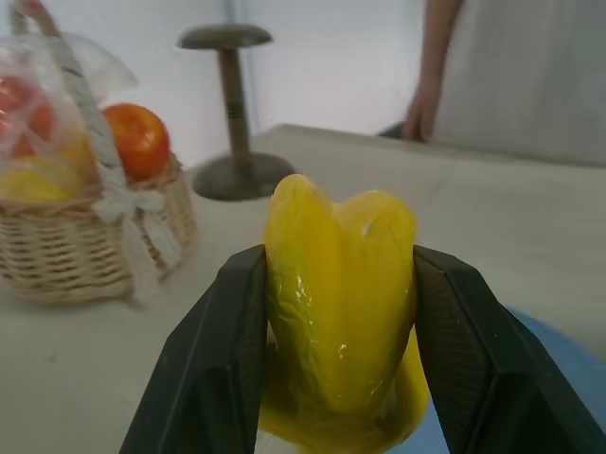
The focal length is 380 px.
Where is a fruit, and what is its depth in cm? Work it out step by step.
Position in the image: (139, 132)
Edge pixels: (129, 104), (154, 175)
Size in the image = sqrt((154 - 129)**2 + (175 - 104)**2) = 75 px
True size ~ 7.3 cm
Distance from the camera = focal length * true size / size in the image = 380 * 7.3 / 75 = 37.0 cm
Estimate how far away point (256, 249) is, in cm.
9.2
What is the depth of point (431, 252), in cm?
8.7
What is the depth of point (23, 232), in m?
0.334
